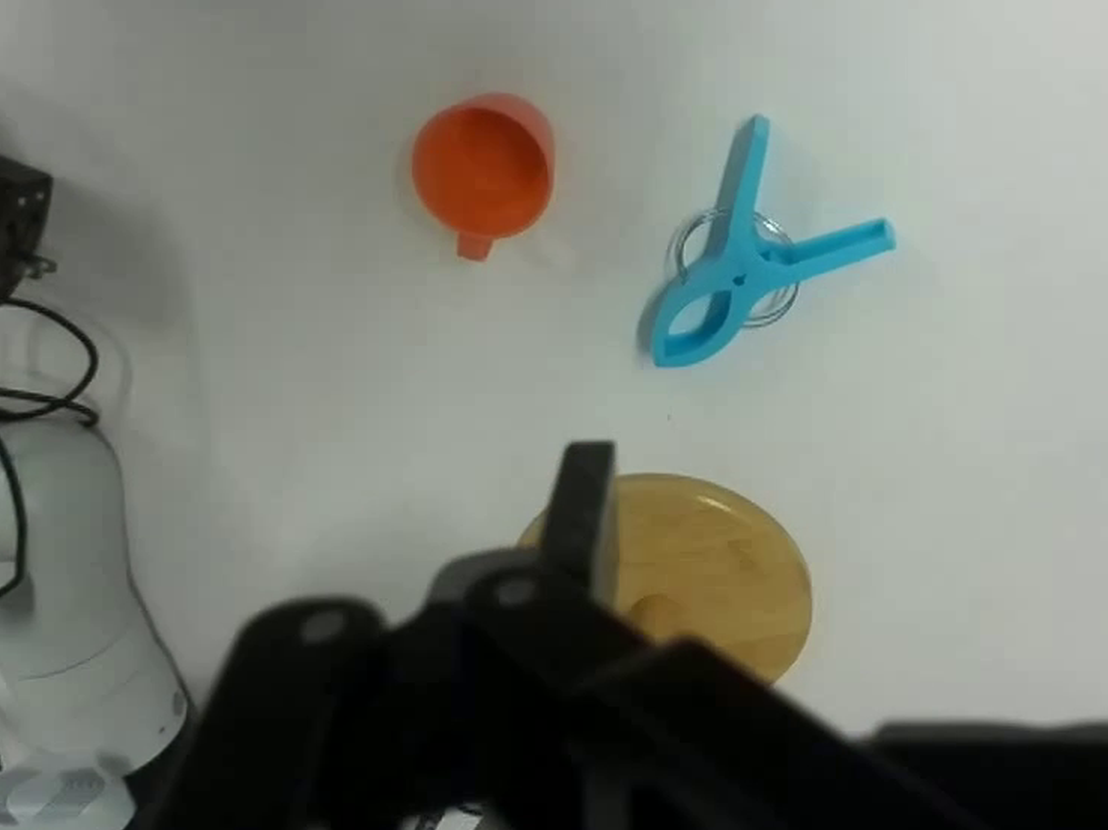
Input: Is the orange cup less wide than 14 centimeters? True or false?
Output: true
Input: Relative to the orange cup seen at (481, 151), how far left/right, up/down and forward/back is the blue clamp seen at (747, 268), using the camera's directions? Measure in centimeters. No need to be exact.
Output: 11 to the right, 5 down and 3 forward
